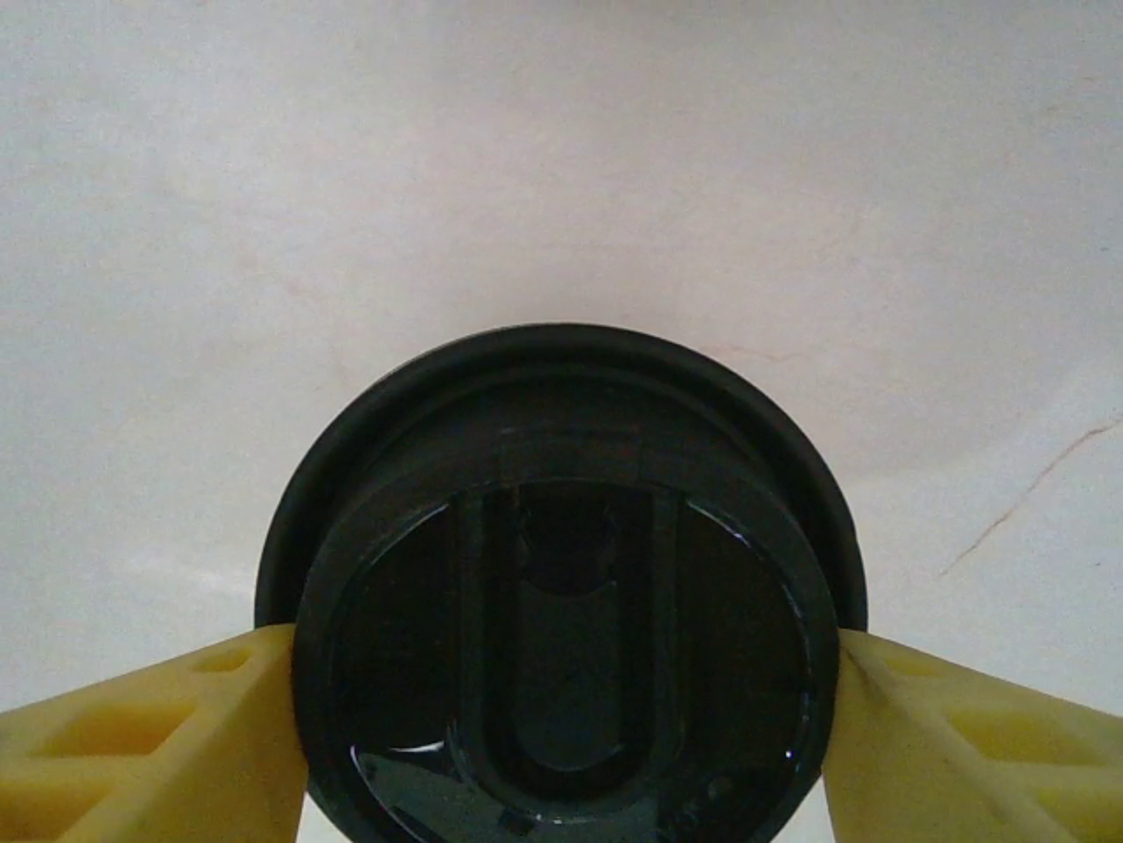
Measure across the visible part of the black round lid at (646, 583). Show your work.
Real size ≈ 9.0 cm
Edges: (258, 583), (862, 583)
Apparent size = 862 - 258 = 604 px
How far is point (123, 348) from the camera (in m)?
0.199
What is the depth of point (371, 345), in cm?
20.0
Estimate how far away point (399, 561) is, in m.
0.084
